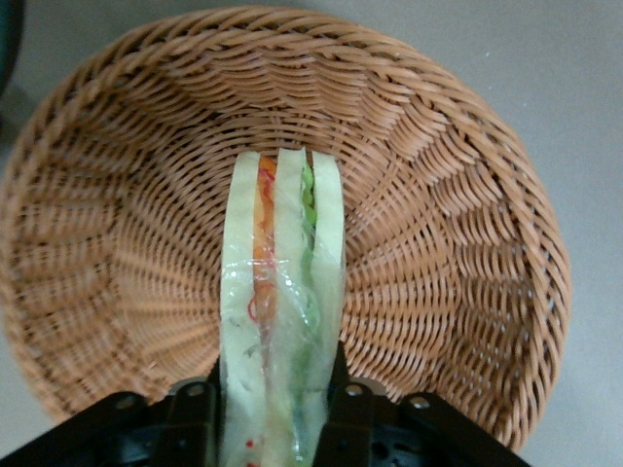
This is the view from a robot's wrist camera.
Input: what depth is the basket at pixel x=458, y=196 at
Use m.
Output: about 0.186 m
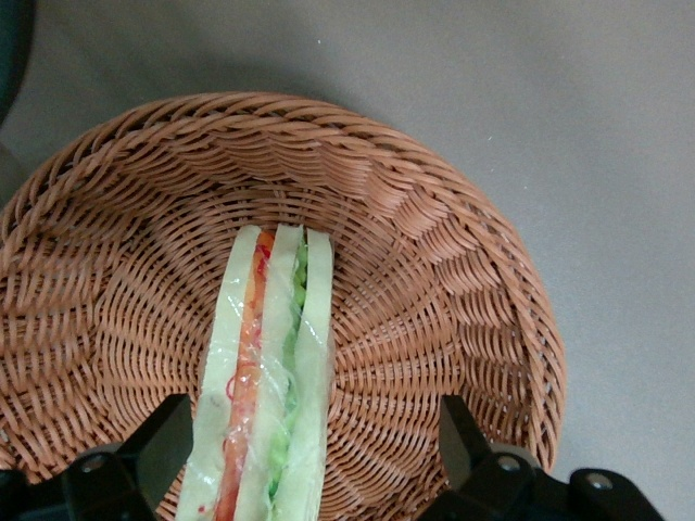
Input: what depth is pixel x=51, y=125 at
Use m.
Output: about 0.231 m
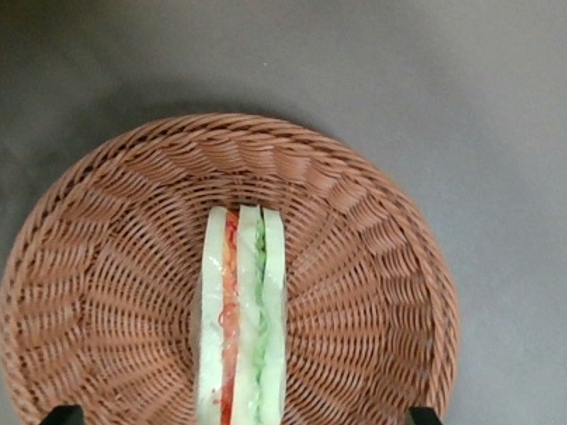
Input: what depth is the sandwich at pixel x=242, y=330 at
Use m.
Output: about 0.300 m
